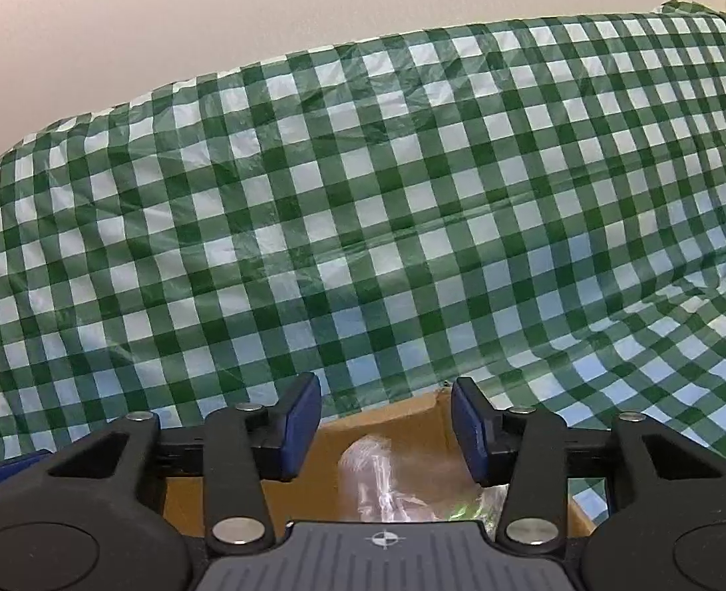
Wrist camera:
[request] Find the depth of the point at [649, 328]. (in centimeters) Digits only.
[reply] 55.4
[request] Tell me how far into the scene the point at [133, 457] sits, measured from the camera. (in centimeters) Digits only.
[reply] 7.6
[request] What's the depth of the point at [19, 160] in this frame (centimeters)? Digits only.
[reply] 52.3
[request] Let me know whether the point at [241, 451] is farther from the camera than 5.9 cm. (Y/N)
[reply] Y
